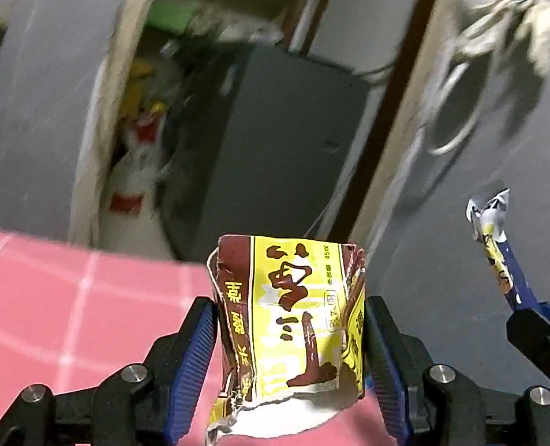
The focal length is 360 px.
Q1. From the camera's point of view, is the spot at x=212, y=16 more than 70 cm away? Yes or no?
A1. yes

Q2. Compared with the spot at x=339, y=76, is the spot at x=143, y=419 farther from the camera? Yes or no?
A2. no

Q3. From the camera, how far is the spot at x=546, y=377?
A3. 53.2 cm

Q4. Please tell me the depth of the spot at x=225, y=409 as seen from the camera.
A4. 9.4 cm

Q5. What is the depth value of the spot at x=125, y=219?
A5. 150.3 cm

Q6. Depth reading at the spot at x=473, y=355?
A6. 71.9 cm

